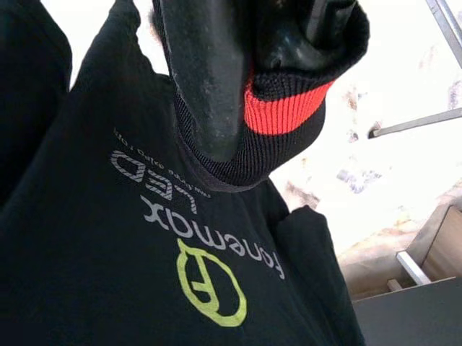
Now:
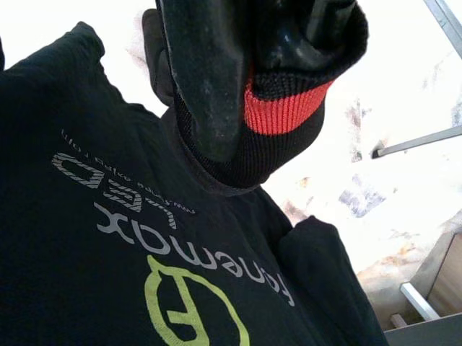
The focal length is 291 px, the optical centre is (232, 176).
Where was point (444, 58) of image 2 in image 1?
[439, 40]
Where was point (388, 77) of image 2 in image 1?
[384, 61]
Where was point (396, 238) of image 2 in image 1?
[393, 211]
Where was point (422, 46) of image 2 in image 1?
[417, 30]
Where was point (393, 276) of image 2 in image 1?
[390, 245]
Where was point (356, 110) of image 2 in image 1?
[353, 94]
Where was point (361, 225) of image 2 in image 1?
[358, 200]
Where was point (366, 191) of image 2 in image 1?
[362, 169]
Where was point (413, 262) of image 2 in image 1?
[409, 233]
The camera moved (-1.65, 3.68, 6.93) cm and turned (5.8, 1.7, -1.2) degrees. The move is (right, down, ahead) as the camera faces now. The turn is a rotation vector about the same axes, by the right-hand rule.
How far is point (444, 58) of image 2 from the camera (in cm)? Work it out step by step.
Match in image 1: (439, 40)
Lens distortion: small
With the camera's turn undone = (439, 40) rotated by (-5.8, -1.7, 1.2) degrees = (421, 81)
Shift in x = 421 − 444 = -23 px
Pixels from centre = 421 − 232 = 189 px
Depth = (focal length × move right − pixels from centre × move ahead) / shift = (291 × (-1.65) − 189 × 6.93) / (-23) = (-480.15 − 1309.77) / (-23) = -1789.92 / (-23) = 77.8 cm
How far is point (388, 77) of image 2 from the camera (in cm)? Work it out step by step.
Match in image 1: (384, 61)
Lens distortion: small
With the camera's turn undone = (384, 61) rotated by (-5.8, -1.7, 1.2) degrees = (370, 98)
Shift in y = 98 − 77 = 21 px
Pixels from centre = 98 − 176 = -78 px
Depth = (focal length × move down − pixels from centre × move ahead) / shift = (291 × 3.68 − (-78) × 6.93) / 21 = (1070.88 − (-540.54)) / 21 = 1611.42 / 21 = 76.7 cm
